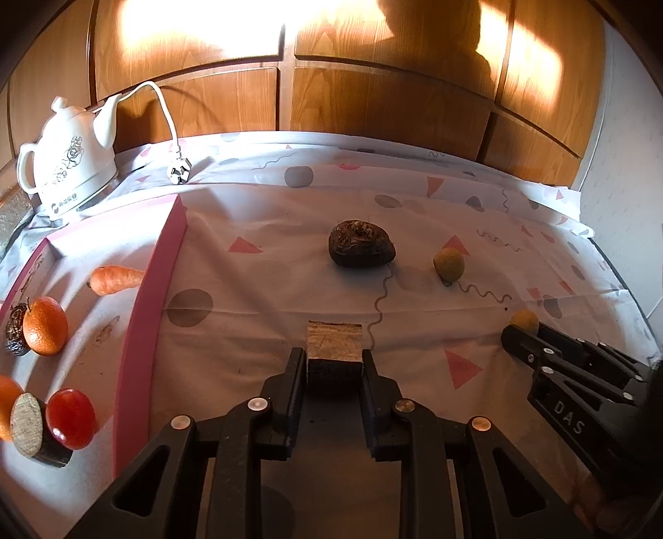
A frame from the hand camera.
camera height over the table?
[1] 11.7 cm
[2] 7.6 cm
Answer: 1
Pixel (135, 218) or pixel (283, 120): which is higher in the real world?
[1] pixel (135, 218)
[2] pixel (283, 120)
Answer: 2
